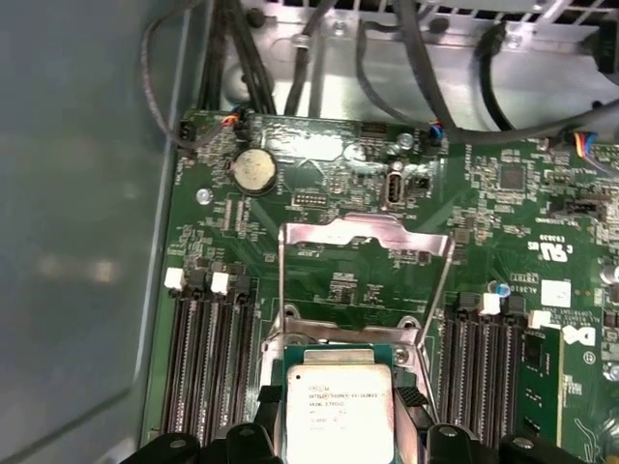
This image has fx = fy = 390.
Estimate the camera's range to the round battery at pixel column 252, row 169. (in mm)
180
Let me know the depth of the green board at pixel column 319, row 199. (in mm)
183
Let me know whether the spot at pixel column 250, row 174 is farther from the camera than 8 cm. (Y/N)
Y
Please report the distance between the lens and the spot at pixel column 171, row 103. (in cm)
18.0
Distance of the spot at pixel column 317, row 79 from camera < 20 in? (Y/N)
Y
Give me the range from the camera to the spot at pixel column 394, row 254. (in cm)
17.8
